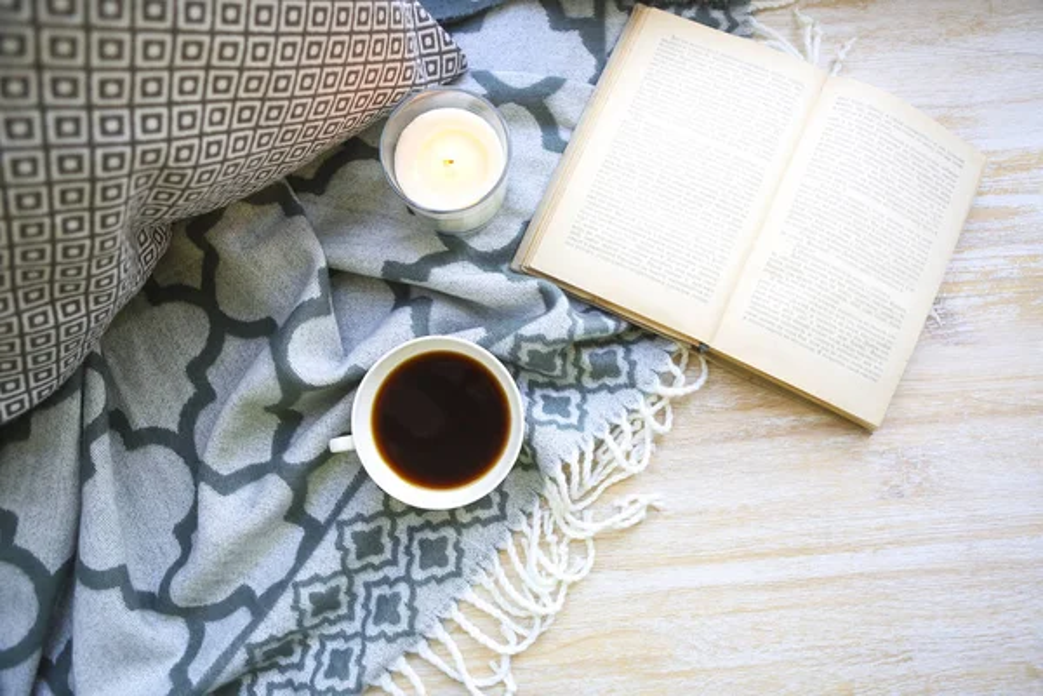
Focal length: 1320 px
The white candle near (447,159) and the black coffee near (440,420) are fourteen centimetres apart.
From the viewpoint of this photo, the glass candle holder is seventy-one centimetres away.
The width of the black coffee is seven centimetres.
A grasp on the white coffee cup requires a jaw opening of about nine centimetres.
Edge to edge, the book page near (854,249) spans ten centimetres.
